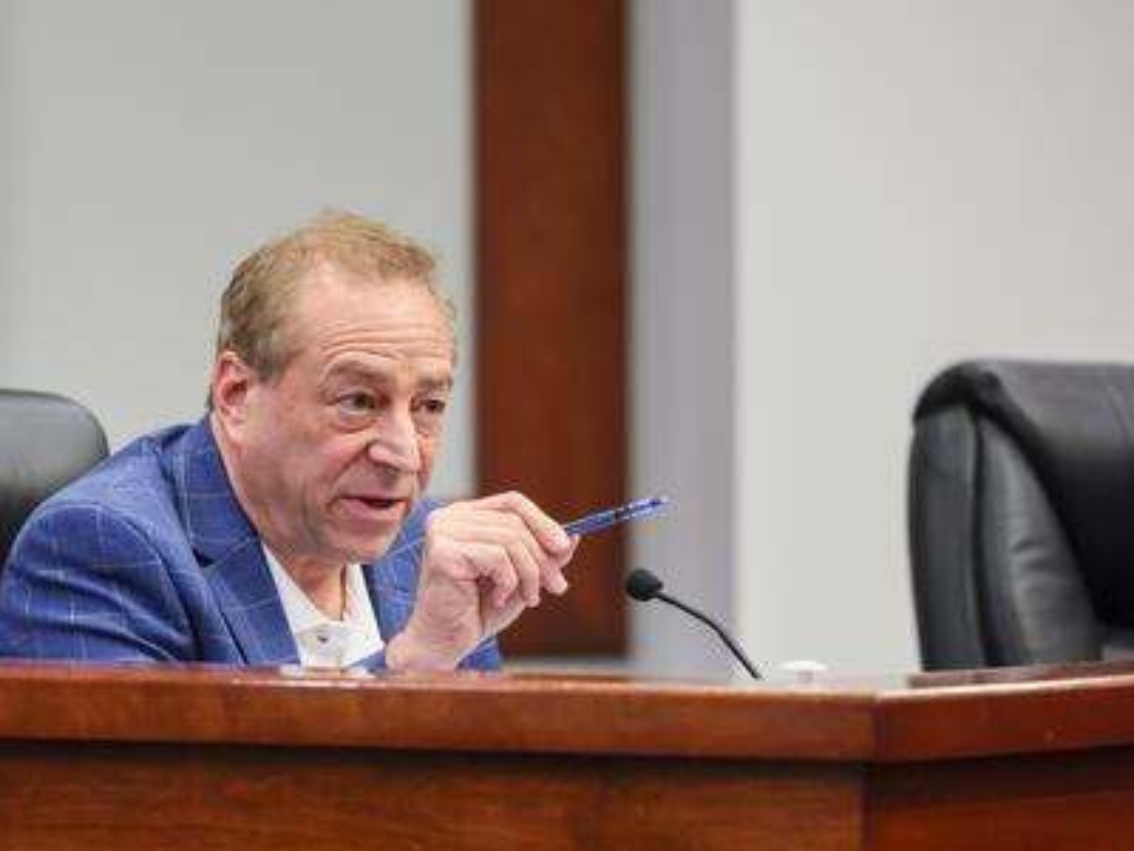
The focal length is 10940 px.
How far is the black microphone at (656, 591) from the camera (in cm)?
754.1
